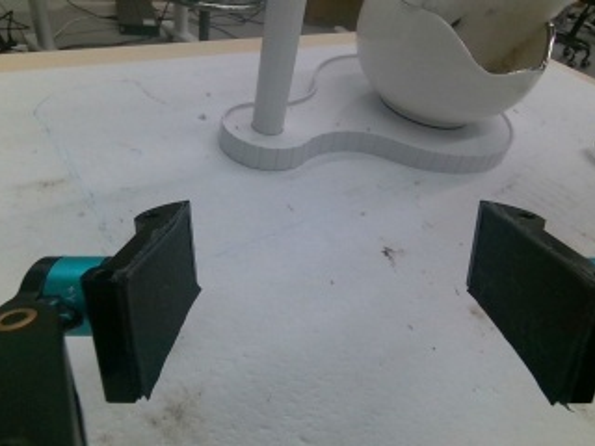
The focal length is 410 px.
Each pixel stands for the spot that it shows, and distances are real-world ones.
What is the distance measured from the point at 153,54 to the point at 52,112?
0.117 m

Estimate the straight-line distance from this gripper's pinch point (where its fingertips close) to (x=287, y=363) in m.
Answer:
0.067

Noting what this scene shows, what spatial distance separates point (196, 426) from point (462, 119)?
0.255 metres

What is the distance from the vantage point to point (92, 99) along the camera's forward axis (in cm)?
27.0

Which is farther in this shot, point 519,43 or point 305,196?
point 519,43

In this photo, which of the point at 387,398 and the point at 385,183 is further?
the point at 385,183

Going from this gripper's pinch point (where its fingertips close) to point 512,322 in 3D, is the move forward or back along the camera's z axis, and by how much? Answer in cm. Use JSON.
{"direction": "back", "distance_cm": 2.4}

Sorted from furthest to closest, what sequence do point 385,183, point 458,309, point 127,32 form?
point 127,32 → point 385,183 → point 458,309

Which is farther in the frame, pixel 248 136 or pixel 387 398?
pixel 248 136

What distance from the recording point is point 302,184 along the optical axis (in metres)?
0.246

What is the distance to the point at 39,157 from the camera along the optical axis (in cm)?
21.9

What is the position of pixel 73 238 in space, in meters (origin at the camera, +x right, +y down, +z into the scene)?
(-0.102, 0.007, 0.183)

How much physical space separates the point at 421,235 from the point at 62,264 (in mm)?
192

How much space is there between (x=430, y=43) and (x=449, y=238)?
0.119m

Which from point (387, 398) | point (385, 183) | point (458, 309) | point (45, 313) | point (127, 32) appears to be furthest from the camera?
point (127, 32)

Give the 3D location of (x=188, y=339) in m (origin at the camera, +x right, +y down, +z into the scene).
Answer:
(-0.043, 0.046, 0.158)

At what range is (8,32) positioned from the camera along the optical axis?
1604 mm

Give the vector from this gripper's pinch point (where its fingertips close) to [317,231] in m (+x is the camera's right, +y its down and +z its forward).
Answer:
(0.001, -0.003, 0.104)

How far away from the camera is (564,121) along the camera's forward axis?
408 millimetres

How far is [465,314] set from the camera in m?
0.194

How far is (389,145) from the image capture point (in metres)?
0.280

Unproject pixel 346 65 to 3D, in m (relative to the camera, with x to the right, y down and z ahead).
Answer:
(0.045, -0.142, 0.364)

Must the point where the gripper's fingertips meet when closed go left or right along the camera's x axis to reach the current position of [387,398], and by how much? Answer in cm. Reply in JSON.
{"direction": "right", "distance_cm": 2.5}

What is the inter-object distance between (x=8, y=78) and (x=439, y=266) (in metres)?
0.299

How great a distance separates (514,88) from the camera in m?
0.262

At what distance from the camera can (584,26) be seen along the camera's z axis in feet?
11.419

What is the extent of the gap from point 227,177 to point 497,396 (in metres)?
0.173
